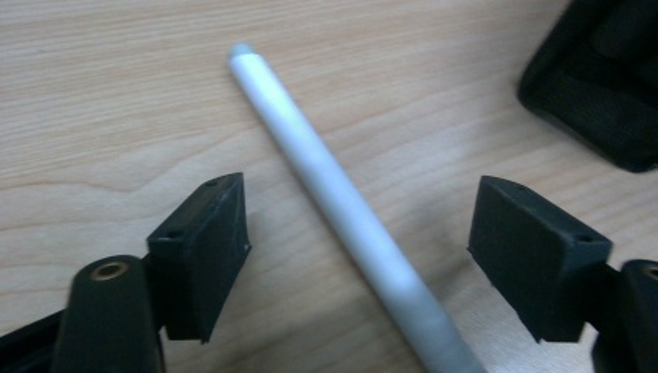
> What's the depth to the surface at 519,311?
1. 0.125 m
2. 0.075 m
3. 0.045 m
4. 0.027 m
2
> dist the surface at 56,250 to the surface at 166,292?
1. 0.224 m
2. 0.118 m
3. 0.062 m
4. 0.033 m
3
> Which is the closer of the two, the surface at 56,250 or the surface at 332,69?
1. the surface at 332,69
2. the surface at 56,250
2
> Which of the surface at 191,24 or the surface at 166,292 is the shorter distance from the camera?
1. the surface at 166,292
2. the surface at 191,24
1
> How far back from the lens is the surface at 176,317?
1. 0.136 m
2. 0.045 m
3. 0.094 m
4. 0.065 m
4
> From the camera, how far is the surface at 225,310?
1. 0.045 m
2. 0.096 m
2
